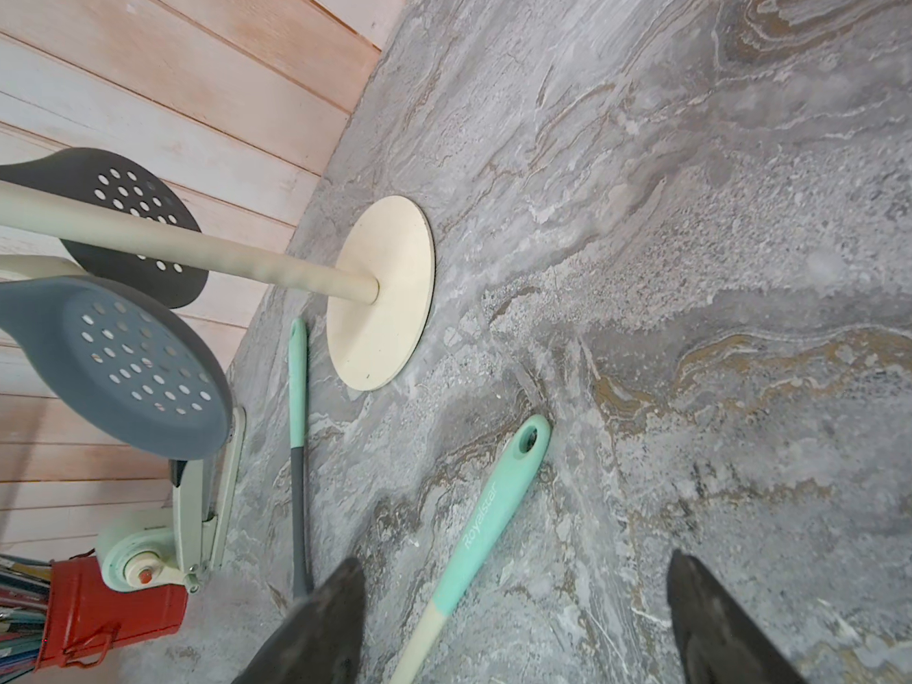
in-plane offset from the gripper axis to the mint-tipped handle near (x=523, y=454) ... left 0.1 centimetres; down 6.5 centimetres
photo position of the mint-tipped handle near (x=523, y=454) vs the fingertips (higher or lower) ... higher
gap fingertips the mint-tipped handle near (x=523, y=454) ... 12.7 centimetres
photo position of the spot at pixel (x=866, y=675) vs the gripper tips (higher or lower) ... lower
